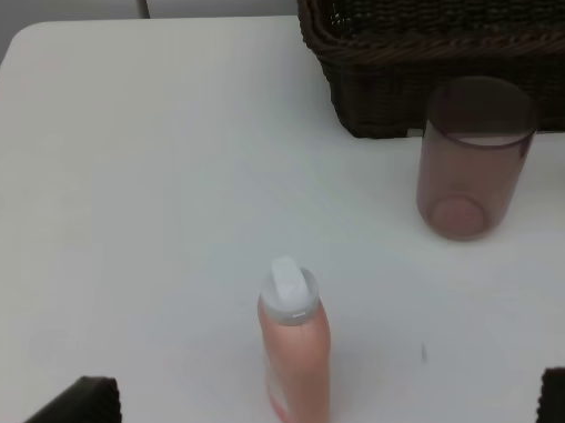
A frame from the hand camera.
Work out how far the gripper fingertips are from the pink bottle at [295, 360].
=> 0.200 metres
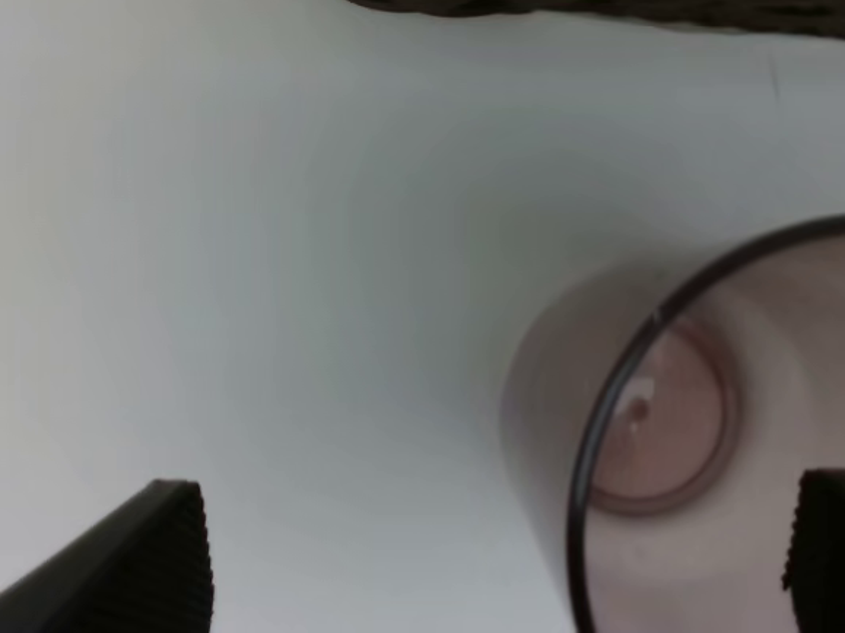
Work out how far the gripper fingertips are from the tumbler at [701, 416].
=> 0.087 metres
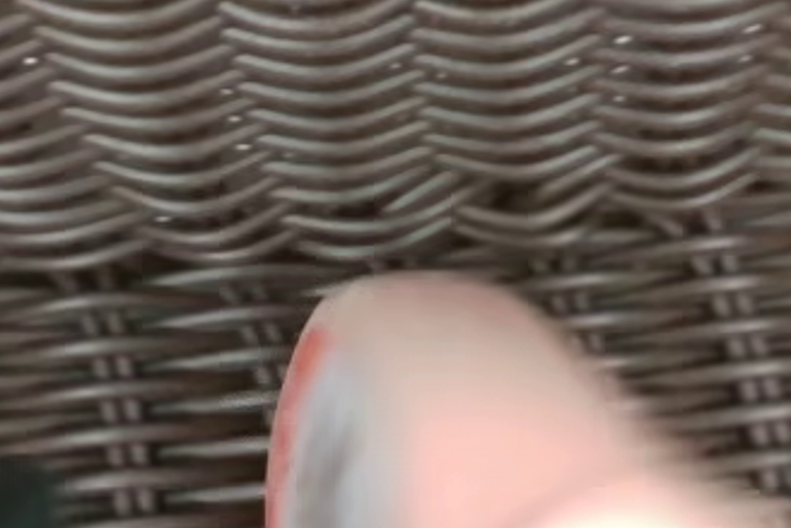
Work out how far the gripper fingertips are from the dark basket at [375, 44].
=> 0.056 metres
